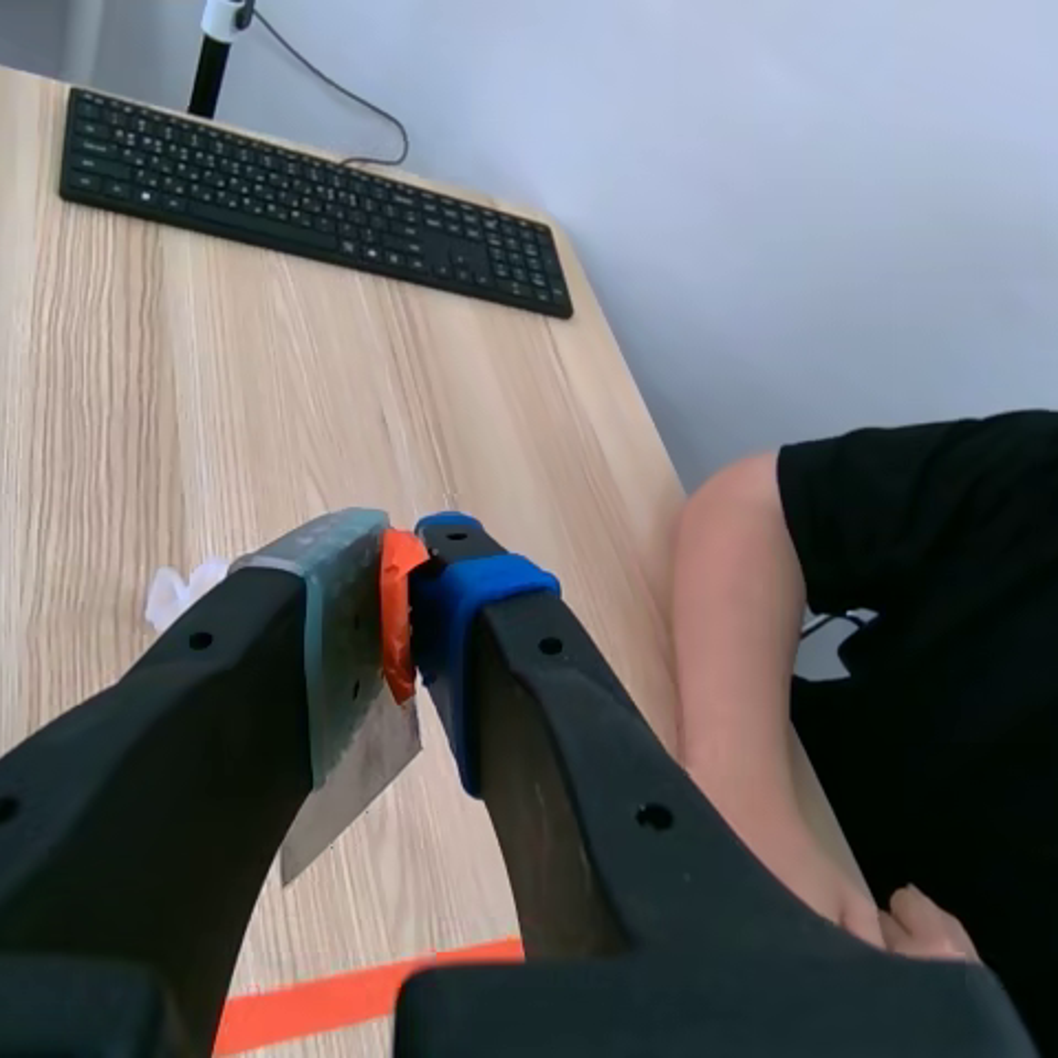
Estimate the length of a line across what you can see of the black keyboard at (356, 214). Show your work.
Physical size: about 40.8 cm
Opposite edges: (65, 142), (561, 266)
Apparent size = sqrt((561 - 65)^2 + (266 - 142)^2) = 511 px
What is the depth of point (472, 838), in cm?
44.1
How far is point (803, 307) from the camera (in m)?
0.792
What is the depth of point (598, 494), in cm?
64.3
